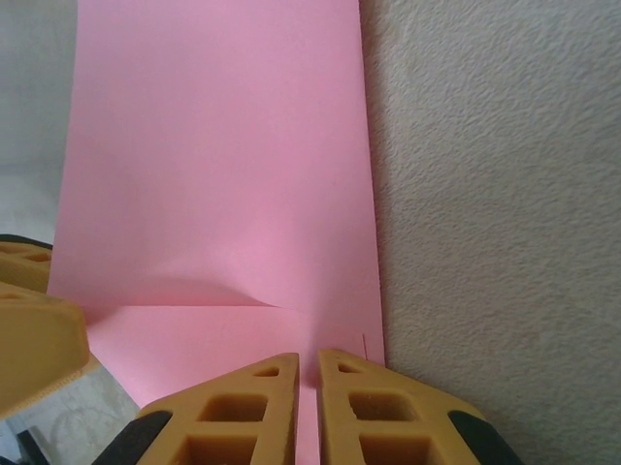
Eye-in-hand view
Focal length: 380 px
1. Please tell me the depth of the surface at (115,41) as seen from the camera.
118 mm
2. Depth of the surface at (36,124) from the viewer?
189 mm
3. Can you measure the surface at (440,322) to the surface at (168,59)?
95 mm
